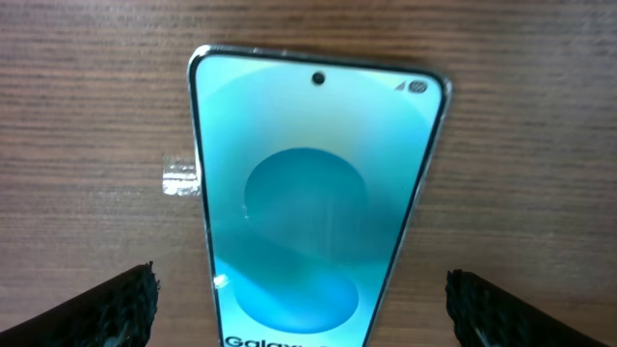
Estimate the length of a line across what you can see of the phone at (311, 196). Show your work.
Real size: about 7.4 cm
Edge pixels: (201, 196), (416, 196)
Apparent size = 416 - 201 = 215 px
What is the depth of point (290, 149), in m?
0.10
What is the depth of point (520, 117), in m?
0.10
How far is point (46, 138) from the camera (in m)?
0.10
